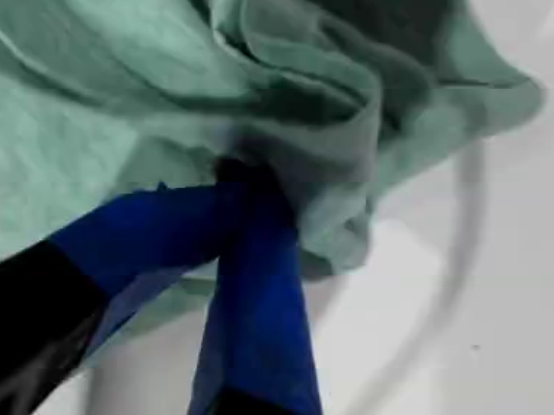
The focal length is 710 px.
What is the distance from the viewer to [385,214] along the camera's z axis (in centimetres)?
25.0

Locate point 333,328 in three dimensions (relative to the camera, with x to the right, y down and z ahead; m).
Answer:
(0.020, 0.043, 0.255)

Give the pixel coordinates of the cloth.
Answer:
(63, 69)

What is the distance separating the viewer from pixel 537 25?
0.784 feet

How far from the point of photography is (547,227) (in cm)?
24.7

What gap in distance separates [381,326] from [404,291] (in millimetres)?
15

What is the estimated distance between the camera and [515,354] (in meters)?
0.252

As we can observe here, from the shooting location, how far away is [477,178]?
0.247 meters

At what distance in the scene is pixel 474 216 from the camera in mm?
248

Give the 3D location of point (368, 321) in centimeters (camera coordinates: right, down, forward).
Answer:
(3.2, 4.0, 25.4)

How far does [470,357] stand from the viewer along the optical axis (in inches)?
9.96

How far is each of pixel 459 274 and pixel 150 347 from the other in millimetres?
114

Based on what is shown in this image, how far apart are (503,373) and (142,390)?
0.129 metres

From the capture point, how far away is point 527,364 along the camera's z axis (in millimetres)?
252
